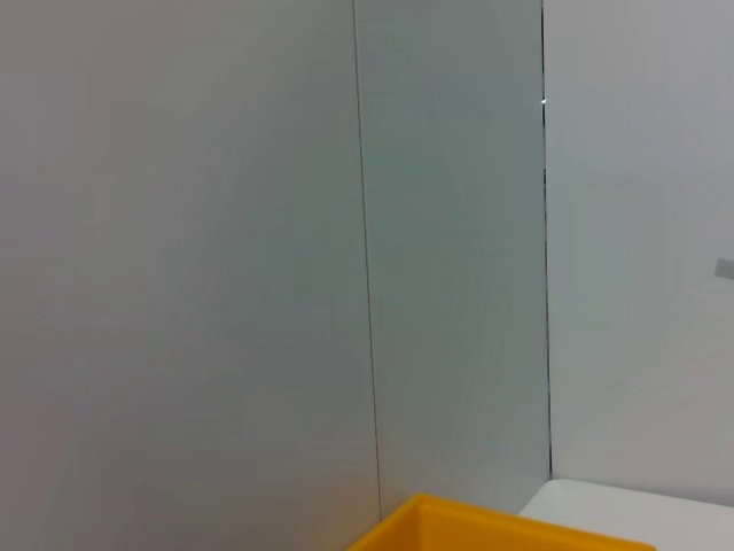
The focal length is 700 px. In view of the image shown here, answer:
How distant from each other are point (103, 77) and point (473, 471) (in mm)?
512

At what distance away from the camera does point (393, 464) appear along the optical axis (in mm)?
548

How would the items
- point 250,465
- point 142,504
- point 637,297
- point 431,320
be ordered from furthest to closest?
point 637,297 → point 431,320 → point 250,465 → point 142,504

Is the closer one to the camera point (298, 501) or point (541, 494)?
point (298, 501)

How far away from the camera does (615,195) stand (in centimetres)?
79.4

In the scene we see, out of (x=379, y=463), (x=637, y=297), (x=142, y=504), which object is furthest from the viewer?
(x=637, y=297)

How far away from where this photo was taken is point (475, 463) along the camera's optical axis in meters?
0.685

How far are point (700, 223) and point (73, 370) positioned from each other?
679 mm

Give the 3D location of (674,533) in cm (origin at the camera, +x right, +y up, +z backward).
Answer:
(32.8, -26.5, -73.4)

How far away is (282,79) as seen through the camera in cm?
41.2

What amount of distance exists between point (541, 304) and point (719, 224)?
0.676 ft

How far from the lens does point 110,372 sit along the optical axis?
0.320 meters

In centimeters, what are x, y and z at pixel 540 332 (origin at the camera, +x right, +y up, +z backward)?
(21.6, -6.5, -83.5)

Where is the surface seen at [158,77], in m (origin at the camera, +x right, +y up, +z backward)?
(-0.095, 0.096, -0.335)

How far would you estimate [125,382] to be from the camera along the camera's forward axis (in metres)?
0.327

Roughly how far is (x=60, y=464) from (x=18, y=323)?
65 millimetres

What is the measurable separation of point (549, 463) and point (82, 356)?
27.98 inches

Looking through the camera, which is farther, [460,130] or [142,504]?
[460,130]

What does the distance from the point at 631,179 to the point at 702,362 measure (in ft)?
0.716

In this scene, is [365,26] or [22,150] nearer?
[22,150]

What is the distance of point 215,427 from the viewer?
0.378 m

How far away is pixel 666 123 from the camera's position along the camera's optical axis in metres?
0.759

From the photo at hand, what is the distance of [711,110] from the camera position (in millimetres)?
738
